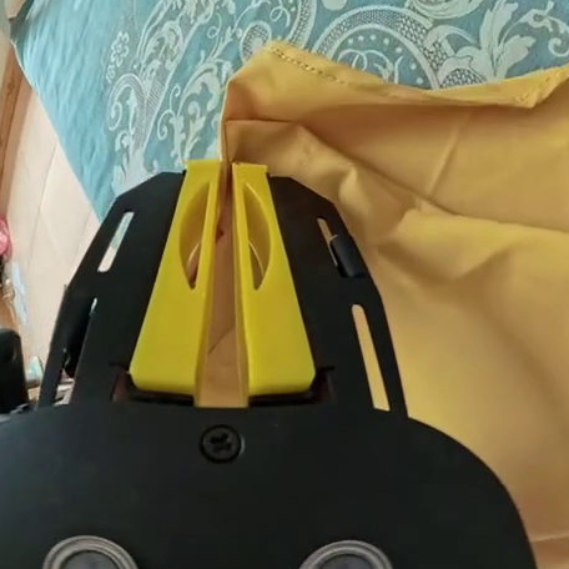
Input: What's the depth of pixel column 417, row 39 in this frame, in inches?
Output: 6.1 in
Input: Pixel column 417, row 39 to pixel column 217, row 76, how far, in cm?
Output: 15.3 cm
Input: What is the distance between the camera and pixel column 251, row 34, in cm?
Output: 20.7 cm
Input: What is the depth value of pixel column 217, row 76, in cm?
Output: 23.2 cm
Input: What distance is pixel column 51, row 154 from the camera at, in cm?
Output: 176.1 cm
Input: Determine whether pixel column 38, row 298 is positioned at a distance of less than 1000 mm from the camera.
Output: No
